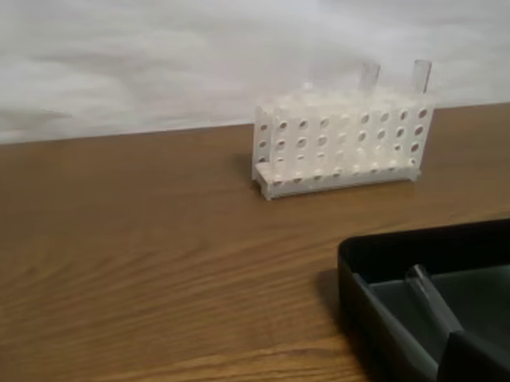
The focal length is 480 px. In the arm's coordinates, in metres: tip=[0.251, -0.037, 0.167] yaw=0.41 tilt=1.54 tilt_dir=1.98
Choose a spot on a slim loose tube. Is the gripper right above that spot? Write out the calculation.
Slim loose tube: pixel (431, 297)
Spot straight below the gripper: below the picture
Offset right in the picture ~ 0.154 m
Offset up in the picture ~ 0.212 m
Picture right, in the arm's axes = (cos(yaw), sin(yaw)) = (cos(0.41), sin(0.41)) = (0.917, 0.399)
Picture up, in the arm's axes = (-sin(yaw), cos(yaw)) = (-0.399, 0.917)
Move = offset right * picture right + offset up * picture up = 0.154 * (0.917, 0.399) + 0.212 * (-0.399, 0.917) = (0.057, 0.256) m
Goal = tip + move = (0.251, -0.037) + (0.057, 0.256) = (0.308, 0.219) m
Length of the move = sqrt(0.057**2 + 0.256**2) = 0.262 m
Lined up (within 0.02 m)? 0.262 >= 0.02, so no
